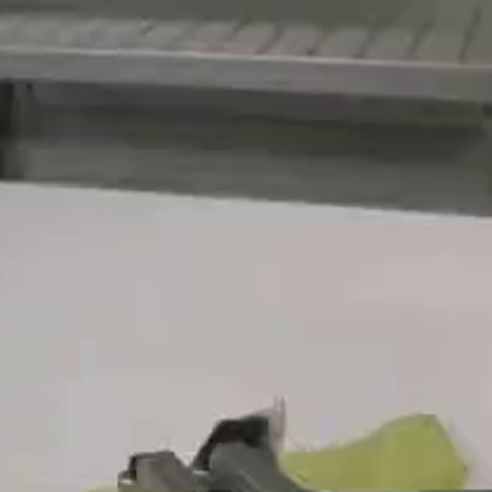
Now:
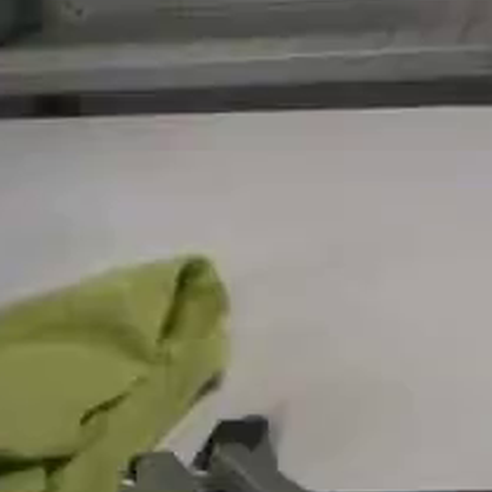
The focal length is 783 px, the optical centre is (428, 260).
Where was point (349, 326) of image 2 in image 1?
out of view
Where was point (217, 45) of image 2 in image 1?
[168, 29]
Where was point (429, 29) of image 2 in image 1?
[429, 28]
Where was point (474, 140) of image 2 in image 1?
out of view
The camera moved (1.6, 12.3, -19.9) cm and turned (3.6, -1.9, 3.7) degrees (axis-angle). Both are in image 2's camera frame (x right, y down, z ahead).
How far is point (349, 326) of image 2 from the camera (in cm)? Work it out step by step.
Same point in image 1: out of view, so can't triangulate
Depth ≈ 36.0 cm
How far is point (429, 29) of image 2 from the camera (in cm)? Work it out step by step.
Same point in image 1: (429, 28)
Lens distortion: small
Corrected for the turn = (429, 28) rotated by (-3.6, 1.9, -3.7) degrees = (442, 80)
Parallax in y = 80 - 29 = 51 px
Pixels from centre = 80 - 260 = -180 px
Depth = (focal length * move down - pixels from centre * move ahead) / parallax = (783 * 12.3 - (-180) * (-19.9)) / 51 = (9630.9 - 3582) / 51 = 6048.9 / 51 = 118.6 cm
